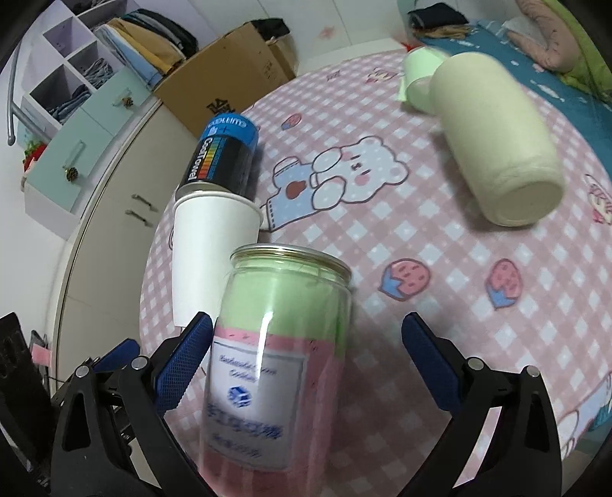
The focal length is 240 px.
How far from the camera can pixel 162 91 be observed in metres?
0.697

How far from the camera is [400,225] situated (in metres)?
0.149

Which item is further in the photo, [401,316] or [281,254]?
[401,316]

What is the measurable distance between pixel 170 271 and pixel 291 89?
31.5 cm

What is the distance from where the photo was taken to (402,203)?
155 millimetres

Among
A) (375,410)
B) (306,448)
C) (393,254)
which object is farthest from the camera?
(393,254)

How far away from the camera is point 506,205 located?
89 millimetres

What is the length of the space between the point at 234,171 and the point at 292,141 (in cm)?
8.4

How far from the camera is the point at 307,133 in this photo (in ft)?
0.773

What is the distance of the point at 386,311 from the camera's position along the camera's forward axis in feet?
0.429

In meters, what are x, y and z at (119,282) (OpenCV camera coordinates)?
(-0.602, 0.110, 0.587)

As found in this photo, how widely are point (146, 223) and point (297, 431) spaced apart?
2.881 ft

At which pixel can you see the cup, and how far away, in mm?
(210, 260), 131 mm

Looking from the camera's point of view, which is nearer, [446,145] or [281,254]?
[281,254]

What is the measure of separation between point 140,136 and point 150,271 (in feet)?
2.568

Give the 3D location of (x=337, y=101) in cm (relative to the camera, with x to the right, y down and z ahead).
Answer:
(3.9, -17.8, 24.4)

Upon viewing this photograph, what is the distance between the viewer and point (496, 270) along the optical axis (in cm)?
10.8

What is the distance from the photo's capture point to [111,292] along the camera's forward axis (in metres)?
0.552
